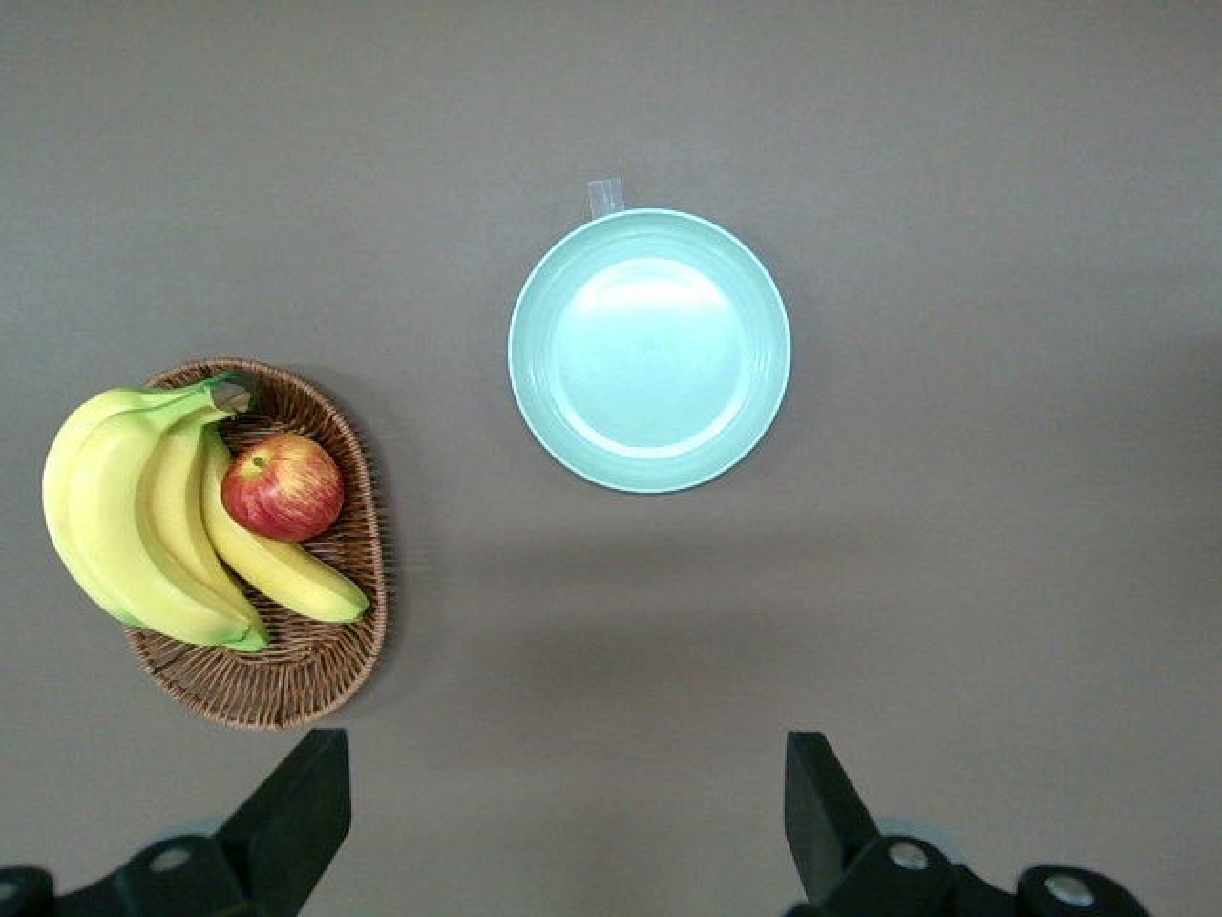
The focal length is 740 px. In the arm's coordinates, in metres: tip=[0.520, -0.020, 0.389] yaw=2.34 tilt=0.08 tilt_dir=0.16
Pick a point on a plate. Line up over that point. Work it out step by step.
Plate: at (652, 323)
Going straight down, the gripper lands at: (628, 470)
Error right in the picture ~ 0.017 m
Error up in the picture ~ 0.104 m
Picture right, in the arm's axes = (cos(yaw), sin(yaw)) = (cos(2.34), sin(2.34)) = (-0.696, 0.718)
Picture up, in the arm's axes = (-sin(yaw), cos(yaw)) = (-0.718, -0.696)
Move = error right * picture right + error up * picture up = 0.017 * (-0.696, 0.718) + 0.104 * (-0.718, -0.696) = (-0.087, -0.060) m
Goal = tip + move = (0.520, -0.020) + (-0.087, -0.060) = (0.433, -0.080) m
Length of the move = sqrt((-0.087)**2 + (-0.060)**2) = 0.106 m
Lined up to begin with (within 0.02 m)? 0.106 >= 0.02, so no
